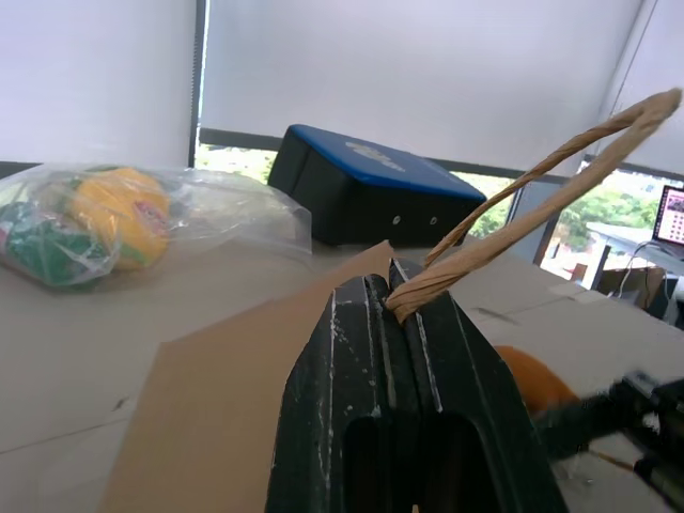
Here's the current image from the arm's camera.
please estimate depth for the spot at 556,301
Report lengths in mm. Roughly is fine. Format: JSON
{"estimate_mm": 607}

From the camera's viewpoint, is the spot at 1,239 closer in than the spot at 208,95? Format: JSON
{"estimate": true}

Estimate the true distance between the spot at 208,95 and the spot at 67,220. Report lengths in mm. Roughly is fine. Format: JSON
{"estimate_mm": 477}

